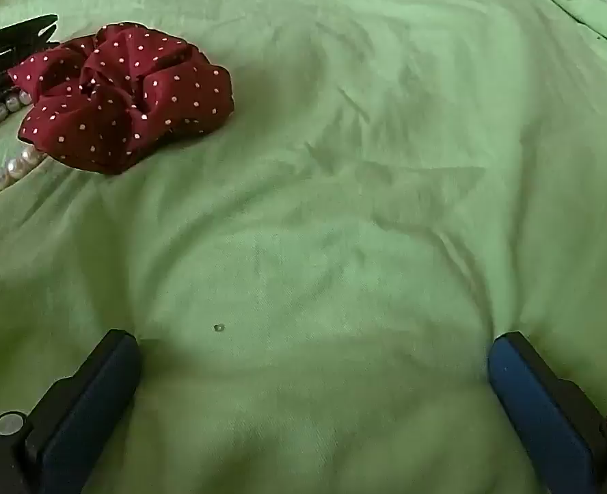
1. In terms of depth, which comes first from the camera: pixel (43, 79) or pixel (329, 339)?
Pixel (329, 339)
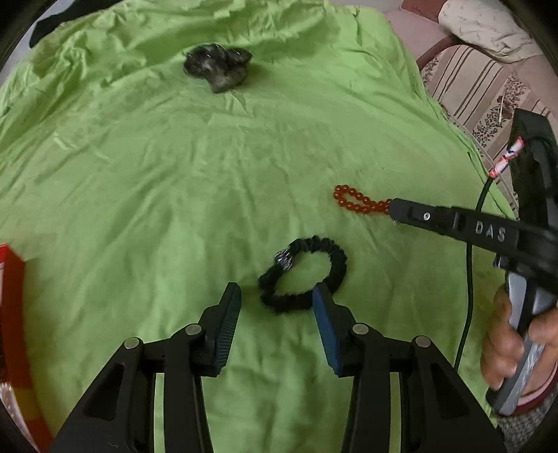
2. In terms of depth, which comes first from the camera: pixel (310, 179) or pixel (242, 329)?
Pixel (242, 329)
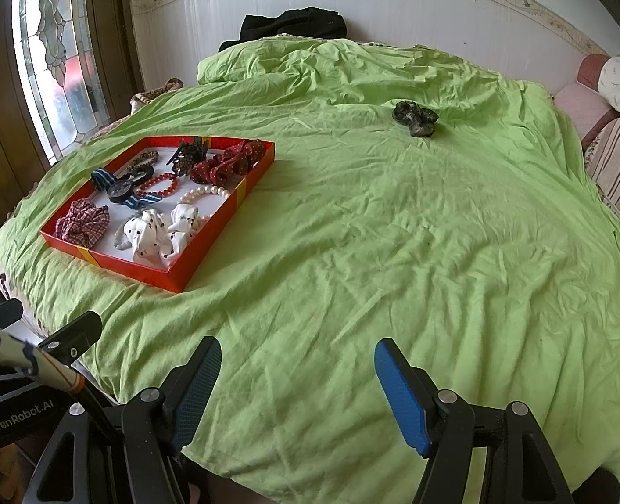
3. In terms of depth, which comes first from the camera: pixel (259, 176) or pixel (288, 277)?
Pixel (288, 277)
